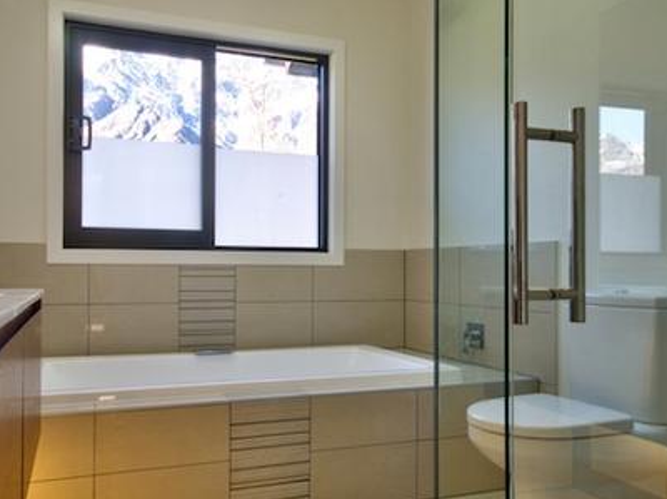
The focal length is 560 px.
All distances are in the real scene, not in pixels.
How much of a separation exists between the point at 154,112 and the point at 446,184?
1.76 meters

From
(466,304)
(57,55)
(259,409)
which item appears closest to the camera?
(466,304)

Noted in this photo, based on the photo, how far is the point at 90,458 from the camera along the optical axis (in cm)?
172

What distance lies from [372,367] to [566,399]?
99 cm

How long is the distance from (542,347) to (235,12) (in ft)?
7.11

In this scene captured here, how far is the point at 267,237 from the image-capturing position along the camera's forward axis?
3070mm

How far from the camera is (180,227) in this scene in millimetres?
2834

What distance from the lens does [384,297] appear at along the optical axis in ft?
10.7

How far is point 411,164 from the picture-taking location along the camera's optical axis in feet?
10.9

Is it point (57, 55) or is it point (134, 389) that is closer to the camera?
point (134, 389)

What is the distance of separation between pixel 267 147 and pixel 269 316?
3.04 feet

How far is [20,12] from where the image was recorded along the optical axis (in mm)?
2460

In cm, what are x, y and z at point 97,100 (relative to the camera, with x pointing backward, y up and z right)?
(-267, 73, -116)

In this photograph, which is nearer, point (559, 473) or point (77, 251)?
point (559, 473)

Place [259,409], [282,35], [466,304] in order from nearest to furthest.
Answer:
1. [466,304]
2. [259,409]
3. [282,35]

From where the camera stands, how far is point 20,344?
3.61ft

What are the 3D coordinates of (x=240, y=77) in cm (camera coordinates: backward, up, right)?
(-303, 93, -51)

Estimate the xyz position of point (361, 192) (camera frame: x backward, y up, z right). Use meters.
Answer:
(-3.23, 0.32, 0.15)

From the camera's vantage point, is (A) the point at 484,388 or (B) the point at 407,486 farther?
(B) the point at 407,486

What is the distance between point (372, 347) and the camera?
3028 millimetres

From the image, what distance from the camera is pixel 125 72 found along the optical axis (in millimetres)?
2744

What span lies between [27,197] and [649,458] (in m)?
2.61

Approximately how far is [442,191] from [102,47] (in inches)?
77.0
